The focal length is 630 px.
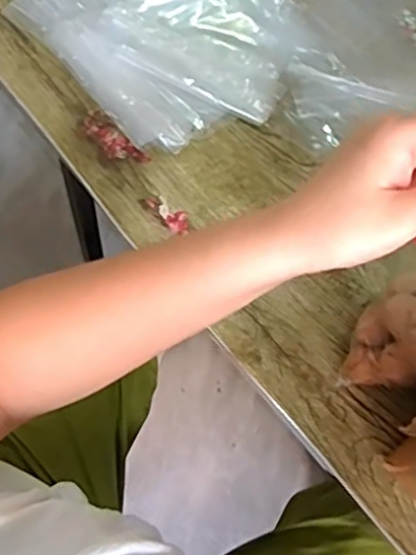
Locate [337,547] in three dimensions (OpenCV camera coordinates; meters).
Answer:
(0.131, 0.274, 0.642)

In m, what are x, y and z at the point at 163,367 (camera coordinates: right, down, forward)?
(-0.089, 0.181, 1.262)

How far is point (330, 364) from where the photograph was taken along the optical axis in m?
0.521

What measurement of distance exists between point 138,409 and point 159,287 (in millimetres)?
469

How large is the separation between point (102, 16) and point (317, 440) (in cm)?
44.3

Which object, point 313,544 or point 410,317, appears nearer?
point 410,317

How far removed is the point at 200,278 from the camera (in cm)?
34.3

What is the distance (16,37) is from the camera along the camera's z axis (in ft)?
2.027

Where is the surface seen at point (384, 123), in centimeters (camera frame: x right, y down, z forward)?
(8.9, -7.8, 31.8)

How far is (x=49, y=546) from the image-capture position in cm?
31.7

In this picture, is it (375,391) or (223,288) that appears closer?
(223,288)

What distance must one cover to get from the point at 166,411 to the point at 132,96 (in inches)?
30.69

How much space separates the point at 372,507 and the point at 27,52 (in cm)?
51.6

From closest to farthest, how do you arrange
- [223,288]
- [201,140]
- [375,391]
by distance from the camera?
[223,288] < [375,391] < [201,140]

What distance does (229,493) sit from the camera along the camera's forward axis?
3.785ft

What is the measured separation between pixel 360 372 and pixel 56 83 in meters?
0.390

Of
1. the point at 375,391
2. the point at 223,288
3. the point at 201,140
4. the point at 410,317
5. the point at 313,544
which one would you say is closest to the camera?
the point at 223,288

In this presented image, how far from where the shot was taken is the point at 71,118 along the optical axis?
1.930 feet

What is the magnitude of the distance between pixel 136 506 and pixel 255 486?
0.222m

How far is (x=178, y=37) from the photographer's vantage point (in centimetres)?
62.0

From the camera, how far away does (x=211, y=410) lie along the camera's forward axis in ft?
4.038

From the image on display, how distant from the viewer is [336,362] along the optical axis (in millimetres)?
522
